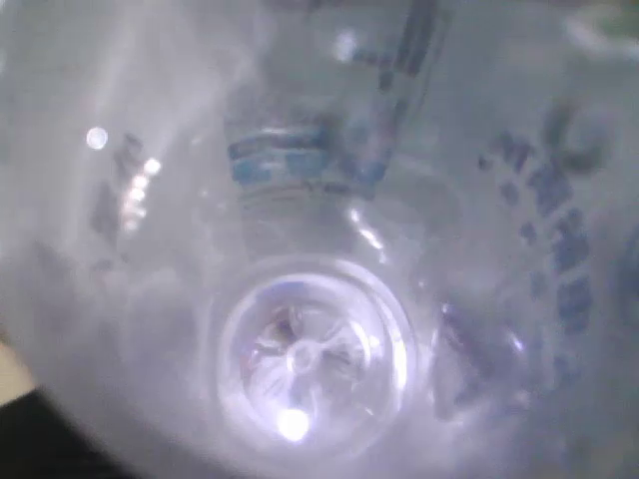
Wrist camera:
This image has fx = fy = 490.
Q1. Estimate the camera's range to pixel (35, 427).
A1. 6 cm.

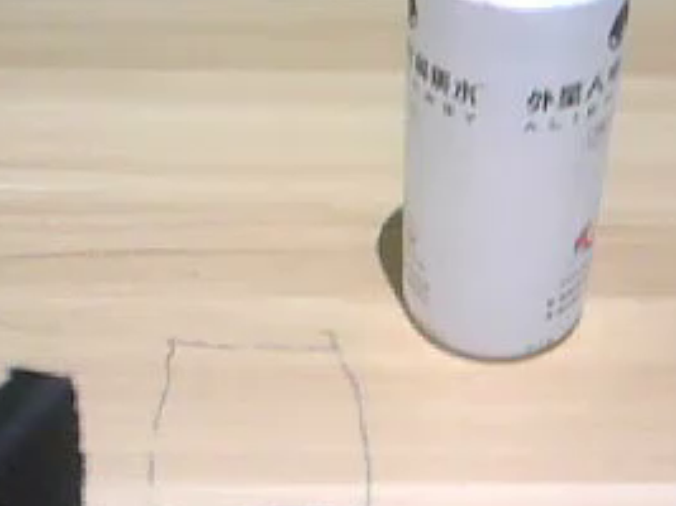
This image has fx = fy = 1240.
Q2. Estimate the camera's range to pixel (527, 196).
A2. 37 cm.

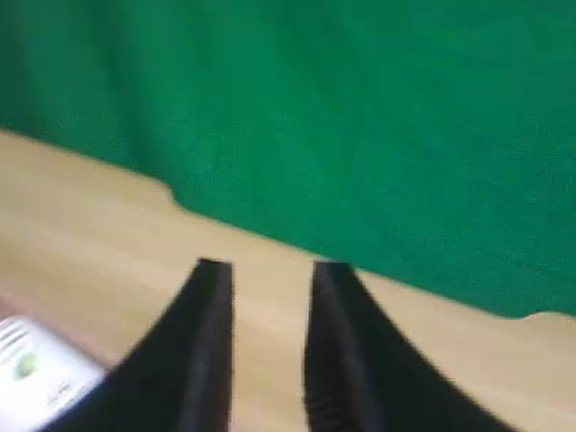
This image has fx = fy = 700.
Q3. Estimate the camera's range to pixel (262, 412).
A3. 51 cm.

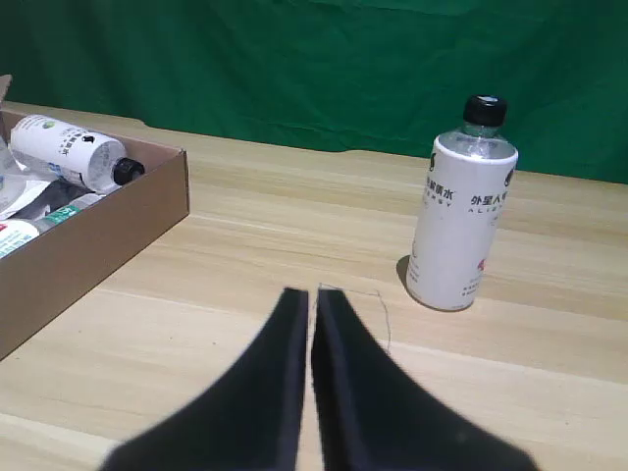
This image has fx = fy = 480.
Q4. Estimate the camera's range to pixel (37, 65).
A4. 101 cm.

